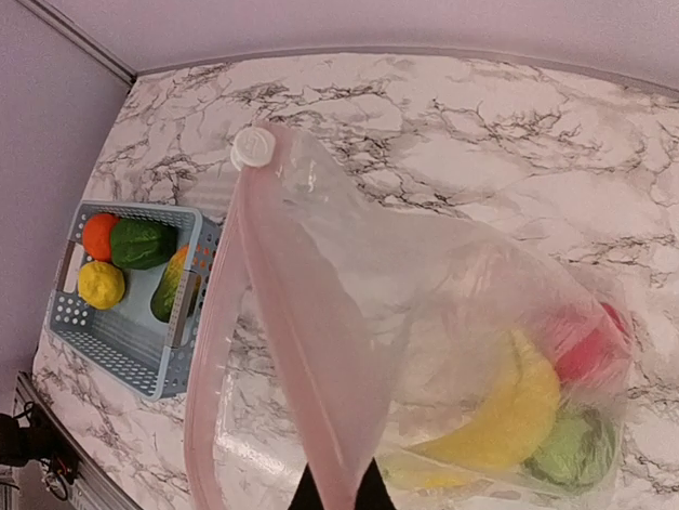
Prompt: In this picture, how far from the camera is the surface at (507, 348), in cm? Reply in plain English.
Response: The distance from the camera to the surface at (507, 348) is 28.1 cm.

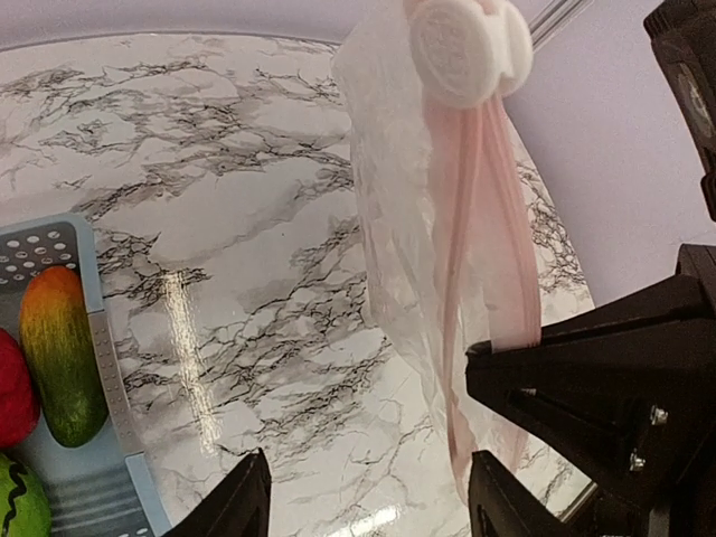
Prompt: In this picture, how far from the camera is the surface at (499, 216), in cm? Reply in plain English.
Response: The distance from the camera to the surface at (499, 216) is 9.5 cm.

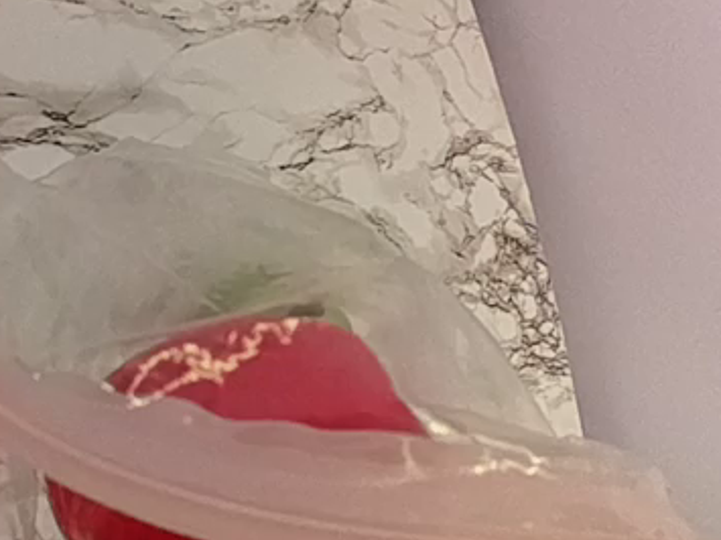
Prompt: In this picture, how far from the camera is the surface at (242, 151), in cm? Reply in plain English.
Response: The distance from the camera to the surface at (242, 151) is 39.5 cm.

